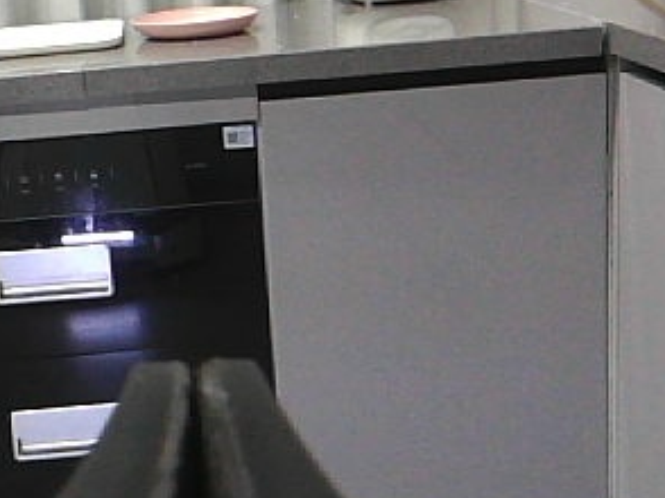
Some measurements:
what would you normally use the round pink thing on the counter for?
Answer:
serving or holding food
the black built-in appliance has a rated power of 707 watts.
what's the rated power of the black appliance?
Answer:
the black appliance is rated at 707 watts.
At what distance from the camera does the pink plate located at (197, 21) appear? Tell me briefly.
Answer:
It's 5.3 feet away.
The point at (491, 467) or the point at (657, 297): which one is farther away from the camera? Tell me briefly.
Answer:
The point at (491, 467) sits farther back.
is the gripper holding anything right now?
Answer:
no, nothing
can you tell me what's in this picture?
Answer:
a kitchen counter with a couple of dishes on top, a black built-in appliance with light handles below it, and a plain grey cabinet panel beside it, with dark gripper fingers in front.
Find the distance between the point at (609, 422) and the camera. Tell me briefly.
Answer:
The depth is 5.5 feet.
